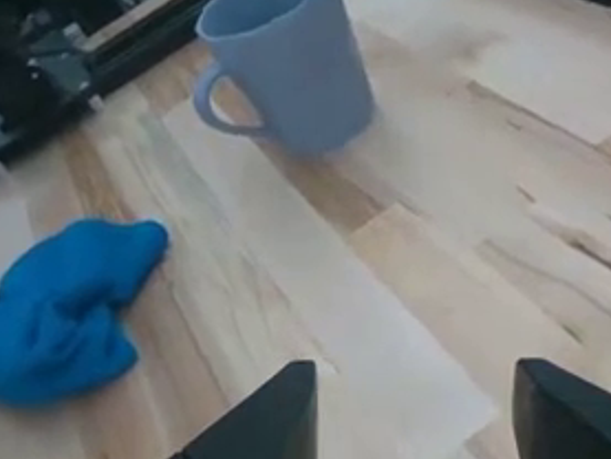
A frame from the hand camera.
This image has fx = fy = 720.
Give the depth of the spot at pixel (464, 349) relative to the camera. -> 31.4 cm
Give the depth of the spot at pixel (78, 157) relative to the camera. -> 62.7 cm
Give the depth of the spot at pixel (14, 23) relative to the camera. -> 64.5 cm
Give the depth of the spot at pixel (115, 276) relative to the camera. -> 42.8 cm
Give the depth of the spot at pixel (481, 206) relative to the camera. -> 37.3 cm
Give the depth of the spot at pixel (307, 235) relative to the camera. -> 42.0 cm
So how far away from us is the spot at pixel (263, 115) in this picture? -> 45.9 cm
